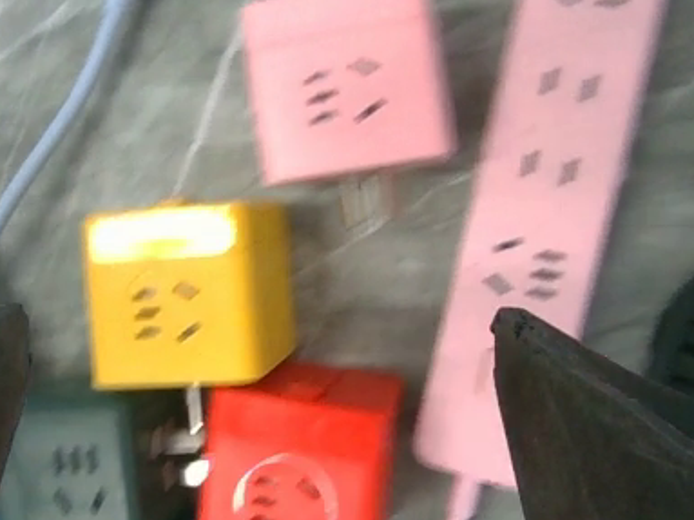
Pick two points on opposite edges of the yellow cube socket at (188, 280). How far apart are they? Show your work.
Real size ≈ 5.9 cm
Edges: (184, 202), (195, 383)
Size in pixels = √((195 − 184)² + (383 − 202)²) = 181 px
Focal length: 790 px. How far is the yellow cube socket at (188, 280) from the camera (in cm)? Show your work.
Depth = focal length × real size / size in pixels = 790 × 5.9 / 181 = 25.8 cm
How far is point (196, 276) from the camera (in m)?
0.257
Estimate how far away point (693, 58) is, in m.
0.276
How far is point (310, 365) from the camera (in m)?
0.306
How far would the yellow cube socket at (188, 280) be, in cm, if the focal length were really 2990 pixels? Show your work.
Depth = focal length × real size / size in pixels = 2990 × 5.9 / 181 = 97.5 cm
